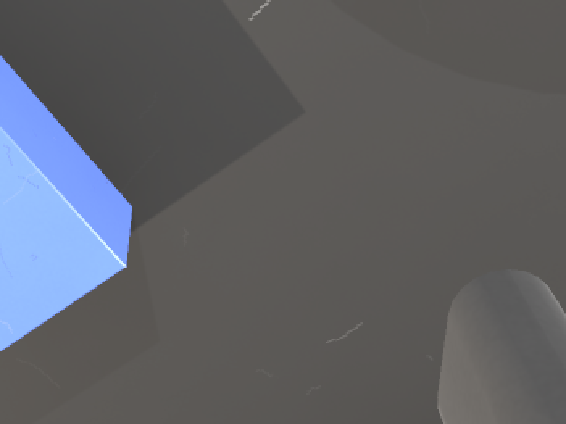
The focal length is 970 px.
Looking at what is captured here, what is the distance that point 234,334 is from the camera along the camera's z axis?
0.792 feet

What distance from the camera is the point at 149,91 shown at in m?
0.211

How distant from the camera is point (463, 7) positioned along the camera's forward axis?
0.690ft

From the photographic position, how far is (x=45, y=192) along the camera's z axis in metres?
0.188

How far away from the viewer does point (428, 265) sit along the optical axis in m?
0.238

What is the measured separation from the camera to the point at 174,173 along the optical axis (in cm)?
22.1

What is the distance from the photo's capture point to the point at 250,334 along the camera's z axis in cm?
24.2

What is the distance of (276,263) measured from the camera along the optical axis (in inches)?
9.19
